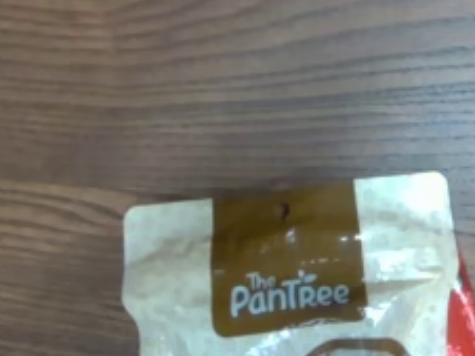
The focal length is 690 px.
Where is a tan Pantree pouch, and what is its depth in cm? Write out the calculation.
Position in the image: (288, 281)
Opposite edges: (139, 330), (444, 330)
Apparent size = 444 - 139 = 305 px
Physical size ≈ 14.2 cm
Depth = focal length * physical size / apparent size = 690 * 14.2 / 305 = 32.1 cm
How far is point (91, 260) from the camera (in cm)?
33.6
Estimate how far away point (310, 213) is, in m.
0.318
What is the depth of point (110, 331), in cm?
33.2
